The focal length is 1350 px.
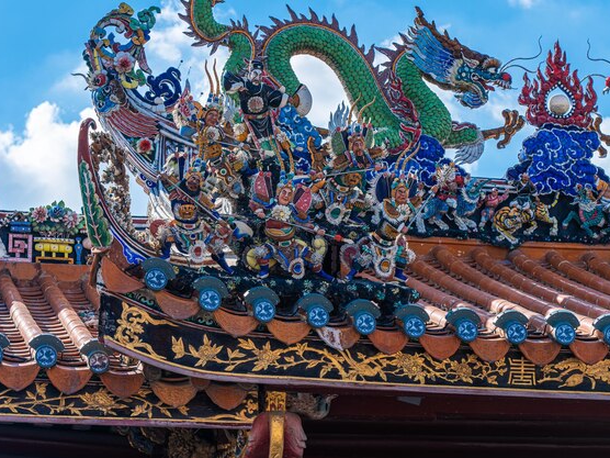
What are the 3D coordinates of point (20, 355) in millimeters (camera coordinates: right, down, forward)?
(-1603, 711, 7600)

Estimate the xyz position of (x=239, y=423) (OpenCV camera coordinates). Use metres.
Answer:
(-0.38, 1.13, 7.89)

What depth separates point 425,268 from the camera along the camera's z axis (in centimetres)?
993

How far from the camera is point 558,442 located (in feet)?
32.9

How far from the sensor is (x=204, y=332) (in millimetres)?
7513

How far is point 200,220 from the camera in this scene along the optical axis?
7.93 meters

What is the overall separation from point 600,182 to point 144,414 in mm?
4626

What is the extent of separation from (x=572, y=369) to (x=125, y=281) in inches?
108

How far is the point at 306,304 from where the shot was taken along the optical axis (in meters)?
7.61

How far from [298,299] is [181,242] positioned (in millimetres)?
770

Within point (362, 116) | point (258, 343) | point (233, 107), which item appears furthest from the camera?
point (362, 116)

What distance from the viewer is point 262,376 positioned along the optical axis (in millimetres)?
7593

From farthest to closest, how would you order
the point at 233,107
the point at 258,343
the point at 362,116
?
the point at 362,116, the point at 233,107, the point at 258,343

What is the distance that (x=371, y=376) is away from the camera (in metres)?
7.79

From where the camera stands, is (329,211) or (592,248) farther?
(592,248)

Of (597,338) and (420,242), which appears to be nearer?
(597,338)

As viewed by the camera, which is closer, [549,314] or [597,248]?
[549,314]

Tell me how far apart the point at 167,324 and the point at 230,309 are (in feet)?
1.27

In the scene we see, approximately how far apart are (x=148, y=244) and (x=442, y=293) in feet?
7.97

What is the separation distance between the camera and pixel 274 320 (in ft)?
25.0

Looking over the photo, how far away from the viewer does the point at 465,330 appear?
780 centimetres

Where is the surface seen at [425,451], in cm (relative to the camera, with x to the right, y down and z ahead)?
(86, 160, 970)

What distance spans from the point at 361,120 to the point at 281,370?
3.41 metres
